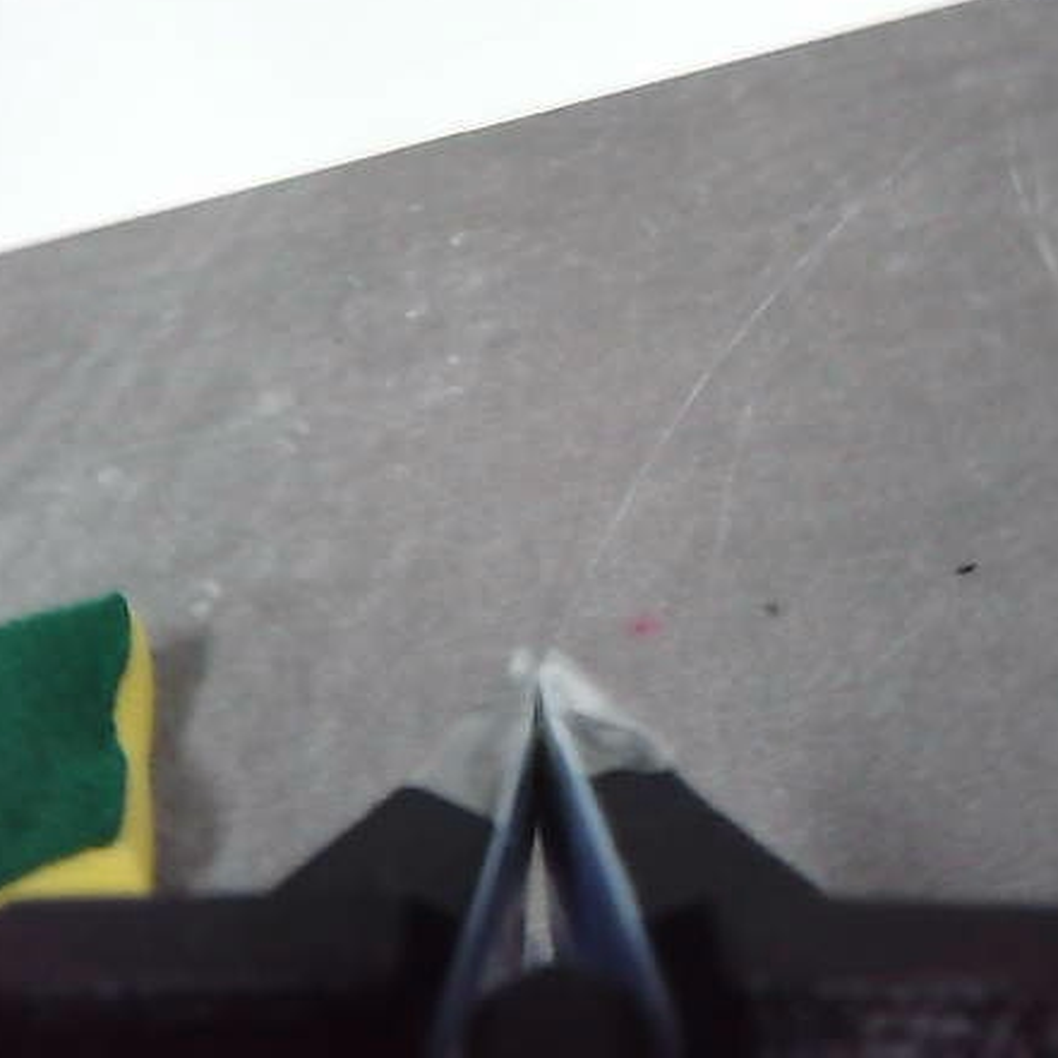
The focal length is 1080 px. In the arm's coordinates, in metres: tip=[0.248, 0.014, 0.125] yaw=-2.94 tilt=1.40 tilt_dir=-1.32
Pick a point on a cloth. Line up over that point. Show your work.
Cloth: at (13, 776)
Where the gripper would land: below the picture
Error right in the picture ~ -0.160 m
Error up in the picture ~ 0.098 m
Picture right, in the arm's axes = (cos(yaw), sin(yaw)) = (cos(-2.94), sin(-2.94)) = (-0.980, -0.200)
Picture up, in the arm's axes = (-sin(yaw), cos(yaw)) = (0.200, -0.980)
Move = error right * picture right + error up * picture up = -0.160 * (-0.980, -0.200) + 0.098 * (0.200, -0.980) = (0.176, -0.064) m
Target = tip + move = (0.248, 0.014) + (0.176, -0.064) = (0.424, -0.050) m
Distance to move = sqrt(0.176**2 + (-0.064)**2) = 0.187 m
Already lined up (within 0.02 m)? 0.187 >= 0.02, so no
